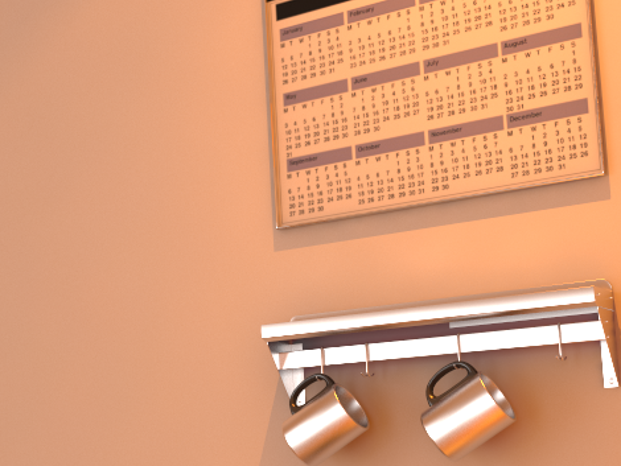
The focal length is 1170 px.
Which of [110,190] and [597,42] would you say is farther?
[110,190]

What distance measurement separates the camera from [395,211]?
4.68 ft

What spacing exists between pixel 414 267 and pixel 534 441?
0.82 ft

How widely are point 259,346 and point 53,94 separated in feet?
1.72

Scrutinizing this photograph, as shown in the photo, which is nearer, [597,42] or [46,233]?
[597,42]

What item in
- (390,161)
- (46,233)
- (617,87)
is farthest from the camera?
(46,233)

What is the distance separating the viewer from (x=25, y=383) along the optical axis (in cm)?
169

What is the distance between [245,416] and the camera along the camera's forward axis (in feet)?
4.90

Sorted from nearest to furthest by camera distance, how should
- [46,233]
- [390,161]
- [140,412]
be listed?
[390,161], [140,412], [46,233]

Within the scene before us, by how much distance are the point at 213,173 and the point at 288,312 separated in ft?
0.73

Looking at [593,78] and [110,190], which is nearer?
[593,78]

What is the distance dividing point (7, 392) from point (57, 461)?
5.5 inches

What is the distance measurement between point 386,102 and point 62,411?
0.64m

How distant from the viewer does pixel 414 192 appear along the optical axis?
141 centimetres

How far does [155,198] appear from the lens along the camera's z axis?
63.4 inches

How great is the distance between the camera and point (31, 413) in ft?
5.49

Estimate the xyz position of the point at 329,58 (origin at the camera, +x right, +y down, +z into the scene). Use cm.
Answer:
(2, -22, 150)

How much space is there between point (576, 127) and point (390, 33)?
0.88 feet

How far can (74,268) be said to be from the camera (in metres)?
1.67

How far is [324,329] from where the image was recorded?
1373 mm

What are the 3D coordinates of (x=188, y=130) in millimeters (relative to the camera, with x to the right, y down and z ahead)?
(-166, -139, 1597)

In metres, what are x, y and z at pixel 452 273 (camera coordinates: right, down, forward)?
(0.16, 0.05, 1.38)

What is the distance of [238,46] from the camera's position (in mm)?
1574
